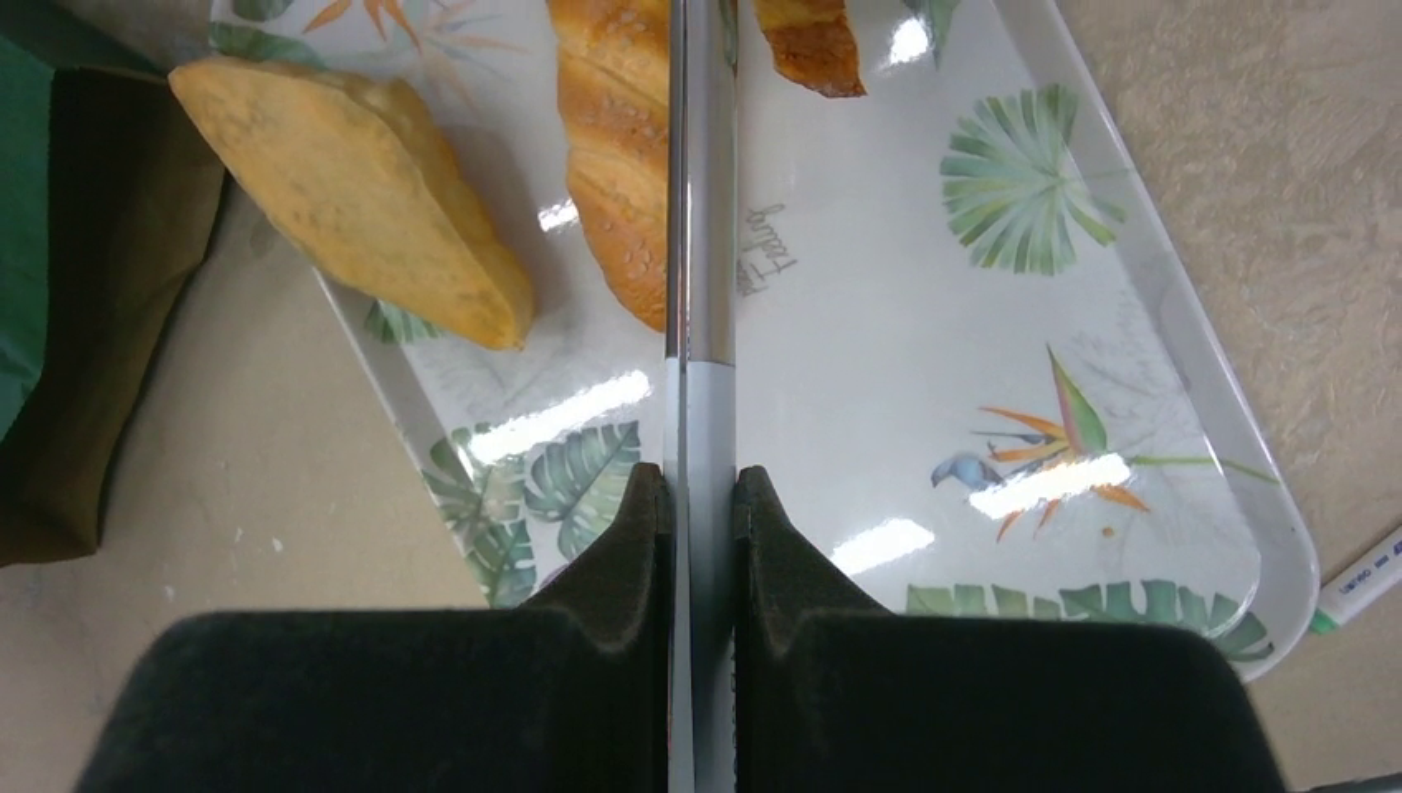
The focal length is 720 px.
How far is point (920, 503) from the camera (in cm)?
29.1
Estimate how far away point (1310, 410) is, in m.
0.269
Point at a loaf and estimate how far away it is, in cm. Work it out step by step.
Position in the image: (328, 141)
Edges: (268, 63), (495, 347)
Size in the image = √((495 - 268)² + (347 - 63)²) = 364 px
True size ≈ 12.8 cm
Distance = focal length · true size / size in the image = 720 · 12.8 / 364 = 25.3 cm
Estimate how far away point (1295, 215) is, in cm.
26.2
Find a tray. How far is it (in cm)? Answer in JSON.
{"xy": [1001, 433], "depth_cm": 28.3}
